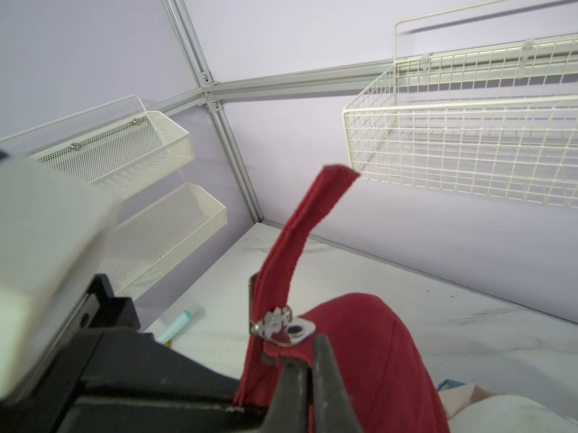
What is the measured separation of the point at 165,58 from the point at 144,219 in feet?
1.122

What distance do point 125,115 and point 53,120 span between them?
0.112 meters

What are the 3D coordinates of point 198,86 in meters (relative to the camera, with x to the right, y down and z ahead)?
(-0.226, -0.307, 0.626)

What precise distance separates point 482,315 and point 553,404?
0.130 m

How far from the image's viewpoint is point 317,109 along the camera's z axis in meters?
0.470

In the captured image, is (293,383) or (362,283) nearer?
(293,383)

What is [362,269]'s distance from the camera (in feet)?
1.855

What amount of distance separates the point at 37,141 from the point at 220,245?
1.457 feet

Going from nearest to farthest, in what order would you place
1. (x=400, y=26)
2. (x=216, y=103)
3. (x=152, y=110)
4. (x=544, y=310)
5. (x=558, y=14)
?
(x=558, y=14) < (x=400, y=26) < (x=544, y=310) < (x=152, y=110) < (x=216, y=103)

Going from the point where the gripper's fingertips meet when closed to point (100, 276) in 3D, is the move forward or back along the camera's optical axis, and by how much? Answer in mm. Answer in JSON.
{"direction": "forward", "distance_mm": 26}

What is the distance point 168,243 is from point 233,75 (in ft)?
1.329

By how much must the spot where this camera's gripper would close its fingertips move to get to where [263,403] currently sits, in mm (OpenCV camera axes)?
(-18, 21, 3)

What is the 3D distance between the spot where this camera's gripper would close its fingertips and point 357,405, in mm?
34

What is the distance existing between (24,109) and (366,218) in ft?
2.140

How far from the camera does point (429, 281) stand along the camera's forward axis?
0.493m

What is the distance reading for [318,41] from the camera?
0.391 meters

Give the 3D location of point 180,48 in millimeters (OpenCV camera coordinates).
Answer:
(-251, -367, 581)

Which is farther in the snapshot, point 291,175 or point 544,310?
point 291,175

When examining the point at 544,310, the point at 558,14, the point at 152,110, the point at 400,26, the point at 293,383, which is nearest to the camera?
the point at 293,383

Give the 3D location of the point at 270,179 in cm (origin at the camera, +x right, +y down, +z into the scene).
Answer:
(-4.9, -10.2, 70.3)

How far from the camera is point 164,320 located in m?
0.626

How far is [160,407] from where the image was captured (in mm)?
93

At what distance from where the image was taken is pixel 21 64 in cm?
42.0

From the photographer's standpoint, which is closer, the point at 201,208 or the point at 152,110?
the point at 152,110

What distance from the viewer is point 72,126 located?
0.474 m

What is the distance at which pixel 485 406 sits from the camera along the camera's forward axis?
0.247m

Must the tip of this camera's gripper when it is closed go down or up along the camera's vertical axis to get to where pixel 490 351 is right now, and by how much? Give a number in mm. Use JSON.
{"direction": "down", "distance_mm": 157}
